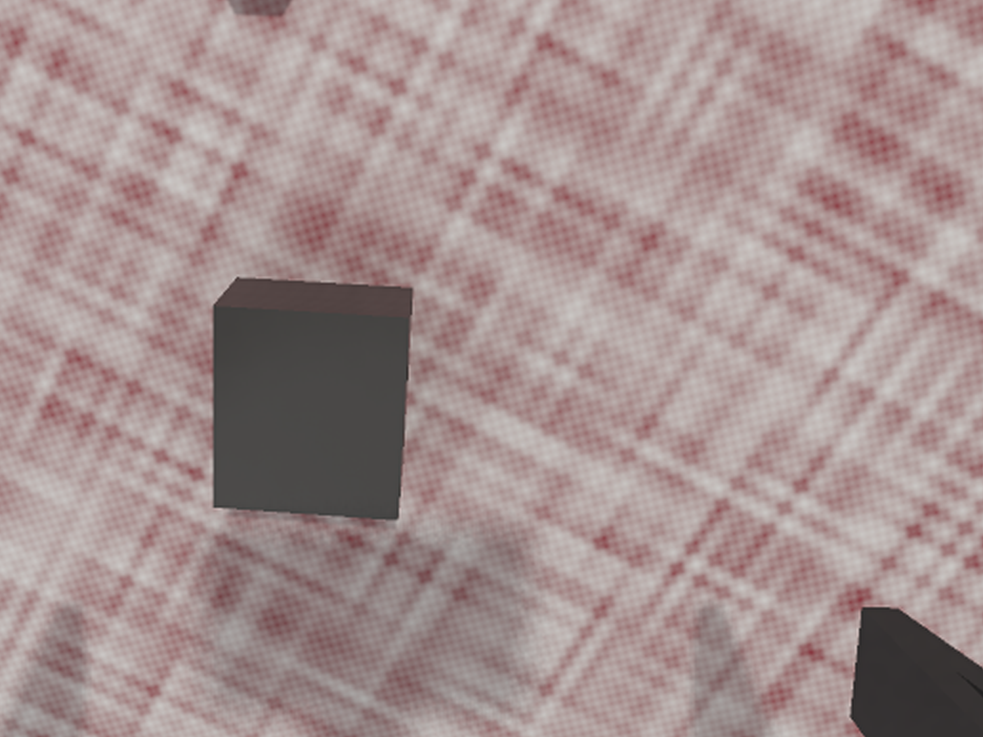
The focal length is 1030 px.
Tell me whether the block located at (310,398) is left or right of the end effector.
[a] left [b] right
[a] left
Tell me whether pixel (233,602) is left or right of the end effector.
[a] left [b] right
[a] left
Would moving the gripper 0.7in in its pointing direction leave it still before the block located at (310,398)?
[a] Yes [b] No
[a] Yes
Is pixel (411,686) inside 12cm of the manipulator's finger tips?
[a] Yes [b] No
[a] Yes
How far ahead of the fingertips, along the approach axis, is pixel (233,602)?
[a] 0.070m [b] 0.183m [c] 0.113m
[a] 0.070m
